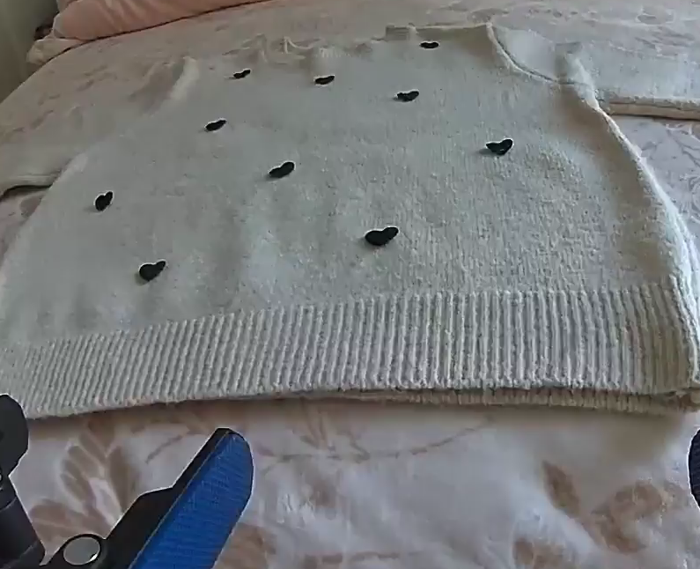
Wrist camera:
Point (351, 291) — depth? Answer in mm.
Maybe 295 millimetres.
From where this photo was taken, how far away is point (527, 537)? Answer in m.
Approximately 0.195 metres.
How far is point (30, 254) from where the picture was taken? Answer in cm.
I'd say 39.1 centimetres.
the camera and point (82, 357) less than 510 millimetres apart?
Yes
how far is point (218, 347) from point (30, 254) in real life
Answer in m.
Best guess: 0.232 metres.
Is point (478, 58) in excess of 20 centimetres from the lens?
Yes
